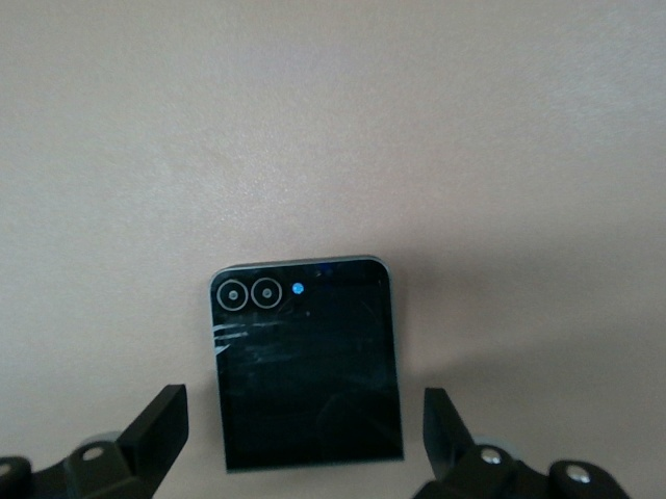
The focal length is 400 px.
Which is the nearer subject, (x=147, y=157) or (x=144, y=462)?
(x=144, y=462)

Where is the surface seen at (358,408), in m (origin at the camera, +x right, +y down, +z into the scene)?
(0.009, 0.063, 0.160)

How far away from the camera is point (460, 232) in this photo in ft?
0.551

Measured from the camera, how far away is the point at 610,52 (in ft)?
0.536

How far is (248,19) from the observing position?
16.5cm

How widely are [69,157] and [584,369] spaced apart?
0.237m

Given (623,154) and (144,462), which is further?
(623,154)

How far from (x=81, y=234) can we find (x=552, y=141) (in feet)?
0.662

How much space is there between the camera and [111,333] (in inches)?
6.79

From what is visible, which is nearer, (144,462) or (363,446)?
(144,462)

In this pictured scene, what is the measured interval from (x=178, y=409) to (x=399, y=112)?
0.465 feet

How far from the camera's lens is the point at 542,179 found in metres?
0.166

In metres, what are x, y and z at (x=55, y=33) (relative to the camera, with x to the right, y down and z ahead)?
(-0.117, -0.091, 0.167)

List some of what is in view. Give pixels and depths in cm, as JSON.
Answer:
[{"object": "small black flip phone", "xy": [307, 364], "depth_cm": 15.9}]

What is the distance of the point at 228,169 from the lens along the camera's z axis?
6.62 inches

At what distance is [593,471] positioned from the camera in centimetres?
9.6

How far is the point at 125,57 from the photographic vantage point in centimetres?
16.7

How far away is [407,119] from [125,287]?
139 millimetres
